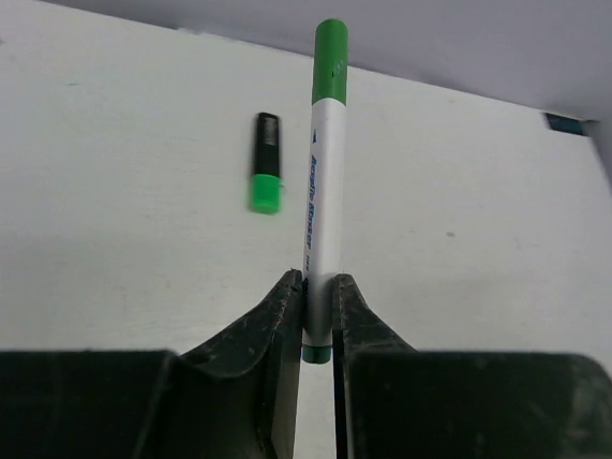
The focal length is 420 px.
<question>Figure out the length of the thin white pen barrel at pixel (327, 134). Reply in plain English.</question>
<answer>It's about 85 mm long.</answer>
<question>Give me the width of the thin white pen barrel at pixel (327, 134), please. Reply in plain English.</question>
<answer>Roughly 12 mm.</answer>
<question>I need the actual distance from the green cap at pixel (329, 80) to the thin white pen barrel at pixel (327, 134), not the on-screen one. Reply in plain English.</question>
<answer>About 20 mm apart.</answer>
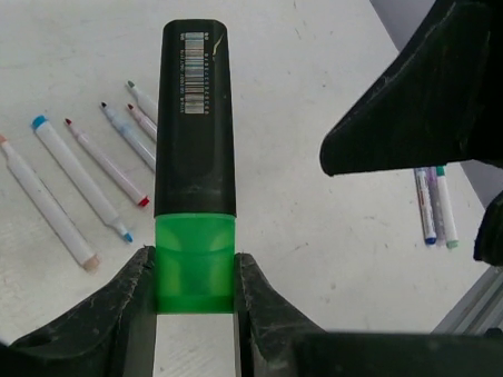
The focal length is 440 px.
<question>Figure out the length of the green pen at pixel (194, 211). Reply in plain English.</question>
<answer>It's about 103 mm long.</answer>
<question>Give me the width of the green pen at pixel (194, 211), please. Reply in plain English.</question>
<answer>Roughly 26 mm.</answer>
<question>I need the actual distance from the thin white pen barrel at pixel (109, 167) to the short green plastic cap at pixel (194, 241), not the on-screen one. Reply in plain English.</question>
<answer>About 213 mm apart.</answer>
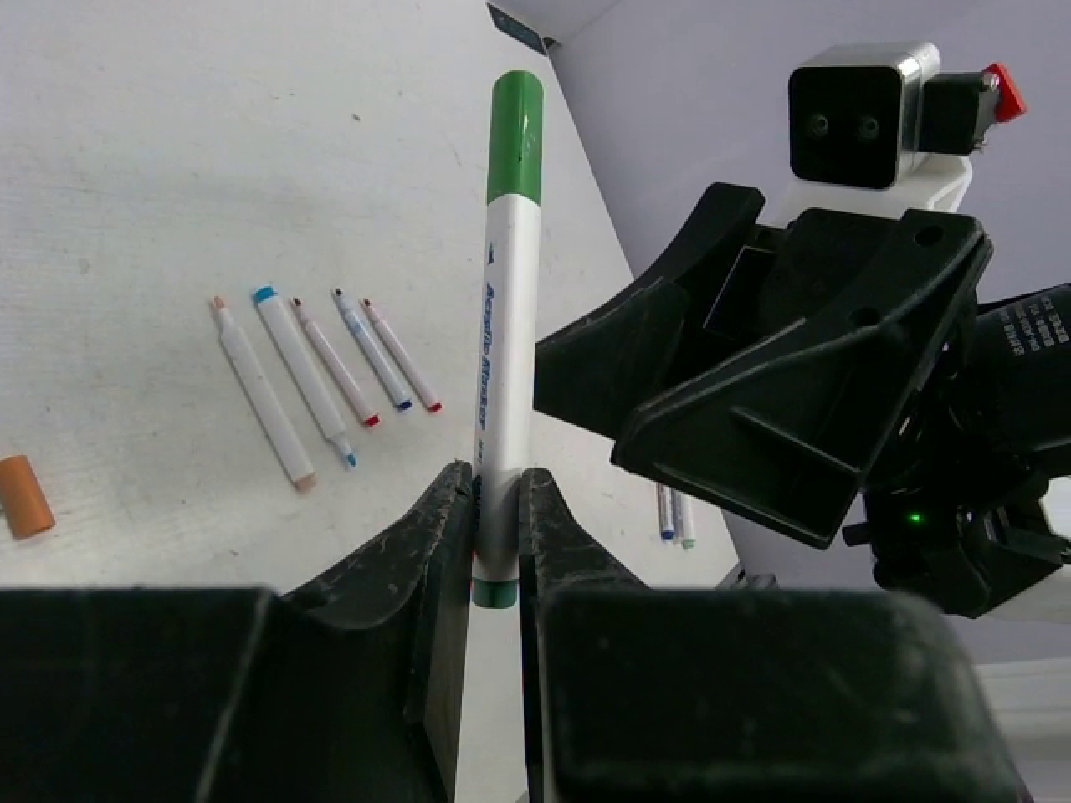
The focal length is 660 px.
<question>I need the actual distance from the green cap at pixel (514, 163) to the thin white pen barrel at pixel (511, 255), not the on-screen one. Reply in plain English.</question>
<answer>About 22 mm apart.</answer>
